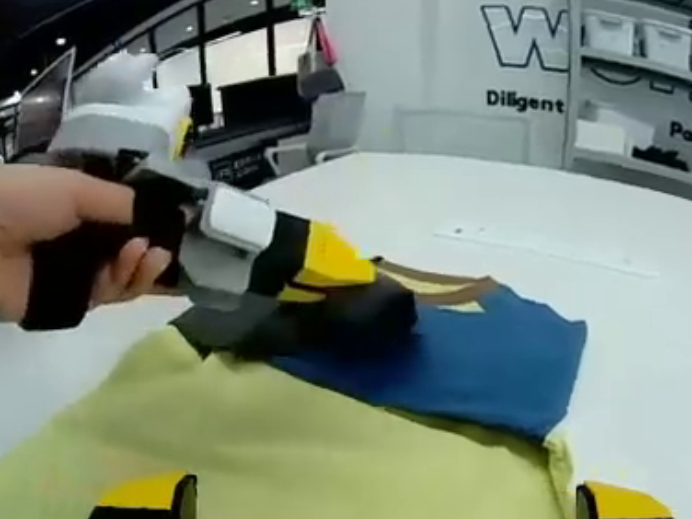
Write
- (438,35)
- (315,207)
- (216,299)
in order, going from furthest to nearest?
(438,35) → (315,207) → (216,299)

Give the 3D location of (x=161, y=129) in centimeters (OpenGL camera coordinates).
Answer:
(-8.7, 6.3, -16.2)

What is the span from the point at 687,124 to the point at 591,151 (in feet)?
3.430

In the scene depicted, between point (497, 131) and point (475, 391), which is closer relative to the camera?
point (475, 391)

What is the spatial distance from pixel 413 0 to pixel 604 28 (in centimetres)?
122.8

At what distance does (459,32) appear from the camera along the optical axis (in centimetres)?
226.7

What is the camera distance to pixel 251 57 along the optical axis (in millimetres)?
3592

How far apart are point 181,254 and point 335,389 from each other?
14.1 cm

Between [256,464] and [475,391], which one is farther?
[475,391]

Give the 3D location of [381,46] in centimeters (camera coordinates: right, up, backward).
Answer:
(21.2, 145.7, -235.8)

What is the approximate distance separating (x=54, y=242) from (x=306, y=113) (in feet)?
9.499

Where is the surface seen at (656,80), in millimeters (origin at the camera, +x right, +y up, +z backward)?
(1947, 1265, -1726)

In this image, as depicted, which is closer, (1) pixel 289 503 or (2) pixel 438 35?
(1) pixel 289 503

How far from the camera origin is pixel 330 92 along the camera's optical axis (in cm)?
247.9

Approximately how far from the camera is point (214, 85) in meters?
3.898

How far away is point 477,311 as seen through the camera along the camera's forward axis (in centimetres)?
31.8

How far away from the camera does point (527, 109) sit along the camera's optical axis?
7.492ft

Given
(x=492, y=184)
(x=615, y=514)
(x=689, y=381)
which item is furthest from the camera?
(x=492, y=184)

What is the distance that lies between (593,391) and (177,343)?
1.044ft

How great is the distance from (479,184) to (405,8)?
6.859 feet

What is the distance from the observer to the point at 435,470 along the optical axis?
184mm

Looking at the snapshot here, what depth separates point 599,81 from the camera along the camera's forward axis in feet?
6.373

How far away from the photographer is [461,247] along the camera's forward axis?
460mm
